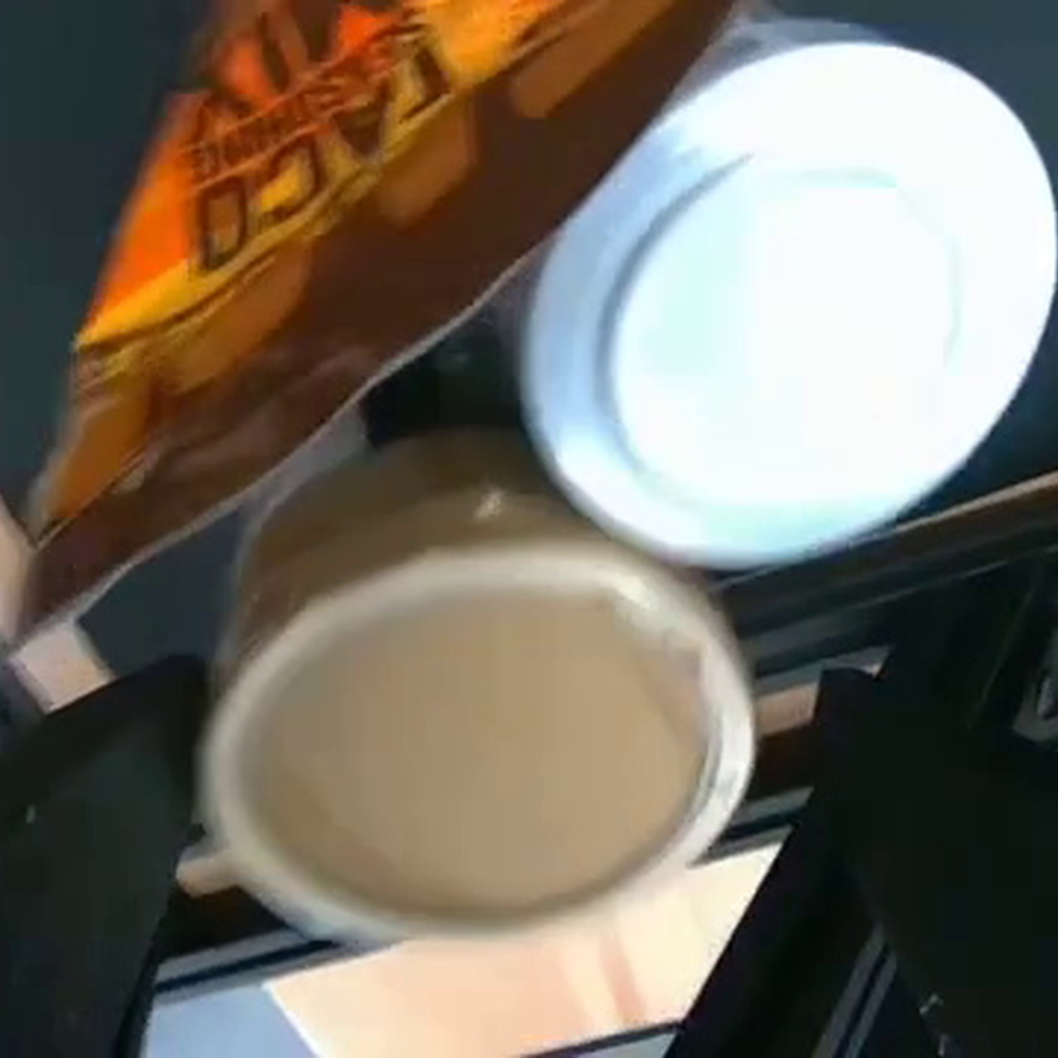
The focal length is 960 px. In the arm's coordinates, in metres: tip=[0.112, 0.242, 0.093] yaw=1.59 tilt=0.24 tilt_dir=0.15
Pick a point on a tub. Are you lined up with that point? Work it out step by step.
Tub: pixel (471, 733)
Where the gripper would land: (521, 697)
Error right in the picture ~ -0.006 m
Error up in the picture ~ -0.002 m
Picture right, in the arm's axes = (cos(yaw), sin(yaw)) = (cos(1.59), sin(1.59)) = (-0.019, 1.000)
Picture up, in the arm's axes = (-sin(yaw), cos(yaw)) = (-1.000, -0.019)
Move = error right * picture right + error up * picture up = -0.006 * (-0.019, 1.000) + (-0.002) * (-1.000, -0.019) = (0.002, -0.006) m
Target = tip + move = (0.112, 0.242) + (0.002, -0.006) = (0.114, 0.236) m
Length of the move = sqrt(0.002**2 + (-0.006)**2) = 0.006 m
Lined up (within 0.02 m)? 0.006 < 0.02, so yes
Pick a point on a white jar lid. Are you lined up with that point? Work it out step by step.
White jar lid: pixel (797, 280)
Where the gripper would land: (521, 697)
Error right in the picture ~ 0.022 m
Error up in the picture ~ 0.049 m
Picture right, in the arm's axes = (cos(yaw), sin(yaw)) = (cos(1.59), sin(1.59)) = (-0.019, 1.000)
Picture up, in the arm's axes = (-sin(yaw), cos(yaw)) = (-1.000, -0.019)
Move = error right * picture right + error up * picture up = 0.022 * (-0.019, 1.000) + 0.049 * (-1.000, -0.019) = (-0.049, 0.021) m
Target = tip + move = (0.112, 0.242) + (-0.049, 0.021) = (0.063, 0.263) m
Length of the move = sqrt((-0.049)**2 + 0.021**2) = 0.053 m
Lined up (within 0.02 m)? 0.053 >= 0.02, so no
